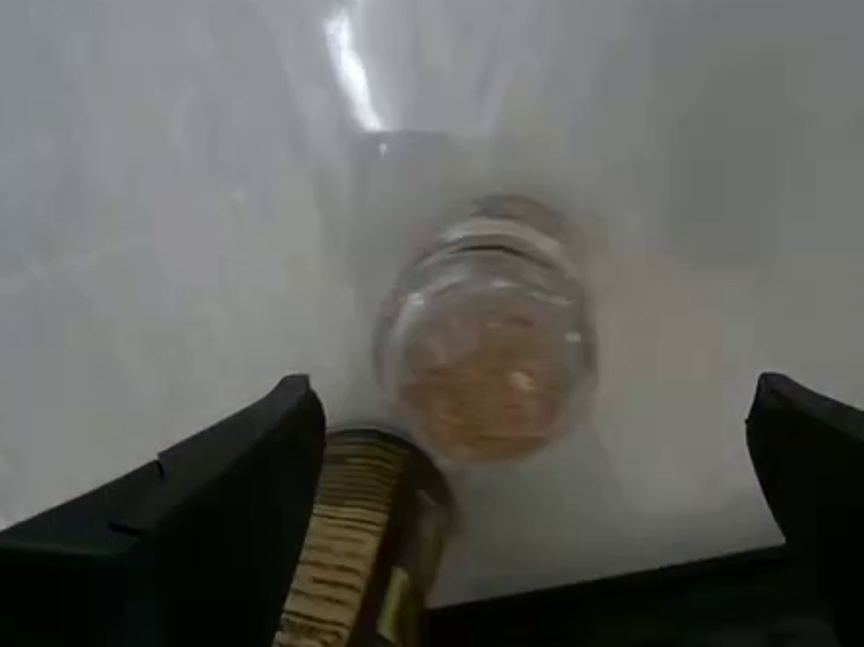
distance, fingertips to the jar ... 18 mm.
